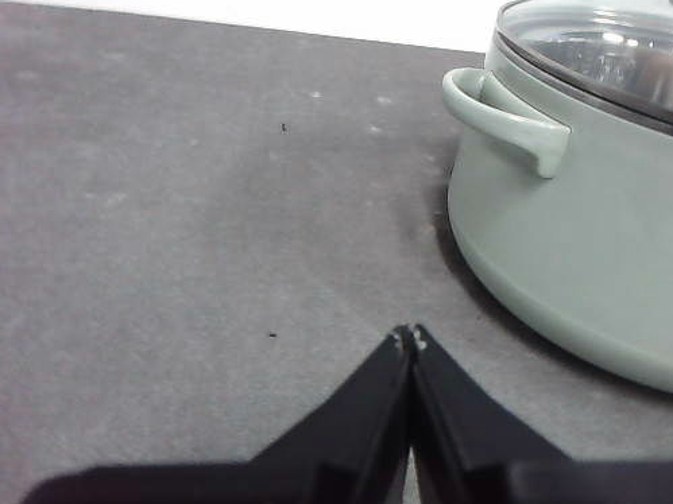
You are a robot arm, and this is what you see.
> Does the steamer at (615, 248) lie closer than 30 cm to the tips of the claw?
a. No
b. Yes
b. Yes
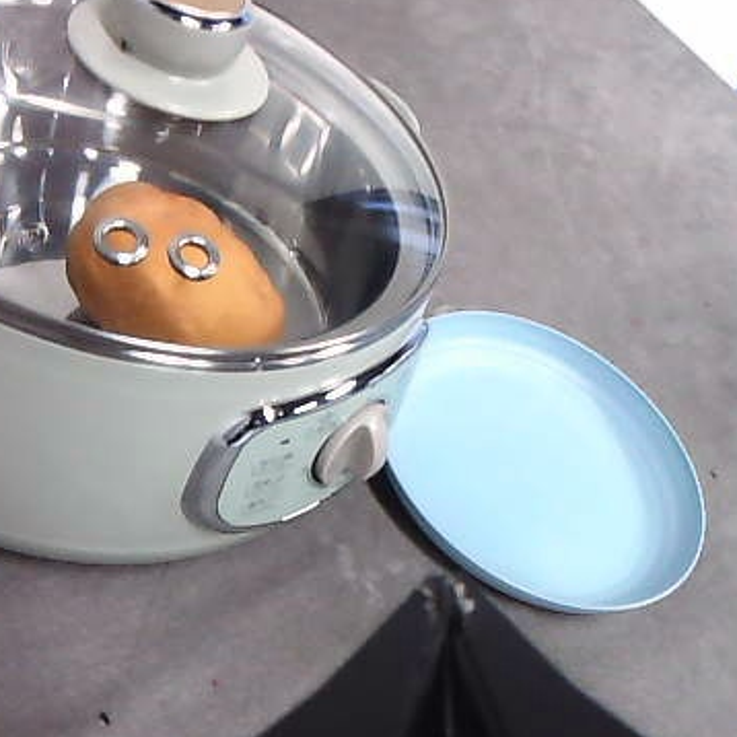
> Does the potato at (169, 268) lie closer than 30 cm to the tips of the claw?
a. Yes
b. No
a. Yes
